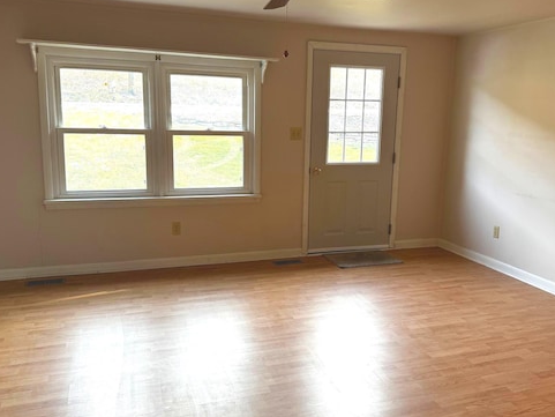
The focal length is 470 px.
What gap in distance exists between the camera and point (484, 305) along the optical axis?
3.57 meters

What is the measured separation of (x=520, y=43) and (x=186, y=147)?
10.2 feet

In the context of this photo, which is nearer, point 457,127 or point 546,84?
point 546,84

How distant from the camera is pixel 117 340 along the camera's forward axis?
298 cm

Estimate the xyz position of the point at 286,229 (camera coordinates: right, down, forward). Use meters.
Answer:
(0.10, 0.21, 4.78)

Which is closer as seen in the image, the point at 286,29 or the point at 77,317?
the point at 77,317

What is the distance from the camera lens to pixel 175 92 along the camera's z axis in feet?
14.0

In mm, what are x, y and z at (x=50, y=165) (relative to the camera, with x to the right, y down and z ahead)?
(-1885, -355, 4030)

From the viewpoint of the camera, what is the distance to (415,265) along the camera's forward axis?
15.1ft

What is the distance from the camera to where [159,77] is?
4170 millimetres

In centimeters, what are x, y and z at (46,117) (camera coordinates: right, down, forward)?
(-188, -74, 395)

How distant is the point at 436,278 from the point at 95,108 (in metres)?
3.32

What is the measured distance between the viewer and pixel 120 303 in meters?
3.58

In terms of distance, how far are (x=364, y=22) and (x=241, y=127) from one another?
1464 mm

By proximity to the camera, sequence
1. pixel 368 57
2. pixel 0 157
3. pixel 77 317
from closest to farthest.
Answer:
pixel 77 317
pixel 0 157
pixel 368 57

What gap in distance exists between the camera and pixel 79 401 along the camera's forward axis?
7.67ft

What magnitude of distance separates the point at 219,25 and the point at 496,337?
335 centimetres

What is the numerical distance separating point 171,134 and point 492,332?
304cm

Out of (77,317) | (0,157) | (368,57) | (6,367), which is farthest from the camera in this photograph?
(368,57)

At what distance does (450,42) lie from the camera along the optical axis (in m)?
4.90

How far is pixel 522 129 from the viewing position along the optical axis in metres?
4.11

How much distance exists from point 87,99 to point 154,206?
3.44 ft
